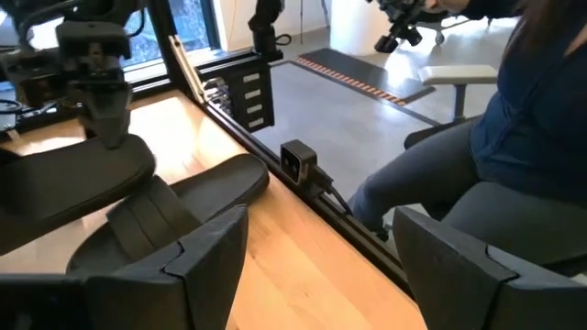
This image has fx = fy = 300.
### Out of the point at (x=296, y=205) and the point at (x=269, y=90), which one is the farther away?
The point at (x=269, y=90).

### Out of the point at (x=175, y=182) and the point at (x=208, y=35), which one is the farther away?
The point at (x=208, y=35).

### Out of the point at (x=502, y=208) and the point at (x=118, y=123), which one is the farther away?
The point at (x=502, y=208).

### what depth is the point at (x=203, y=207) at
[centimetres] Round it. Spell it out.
Thirty-five centimetres.

